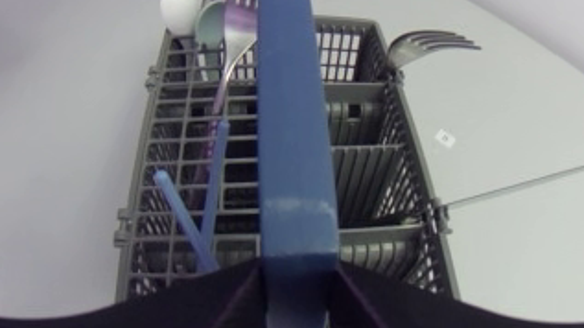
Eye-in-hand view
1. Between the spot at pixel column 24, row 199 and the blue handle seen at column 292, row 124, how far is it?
Straight line: 32.2 centimetres.
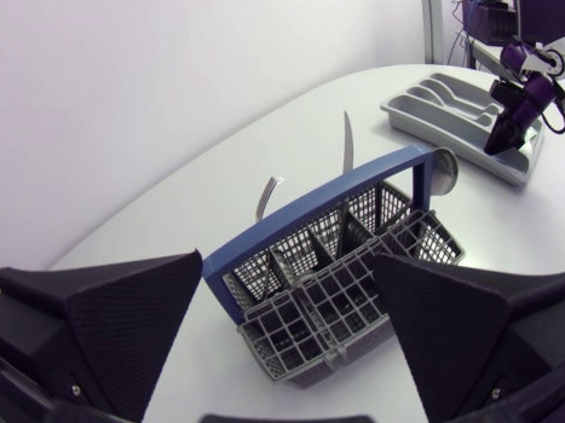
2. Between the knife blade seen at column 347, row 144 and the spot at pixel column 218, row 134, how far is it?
Straight line: 52.3 centimetres.
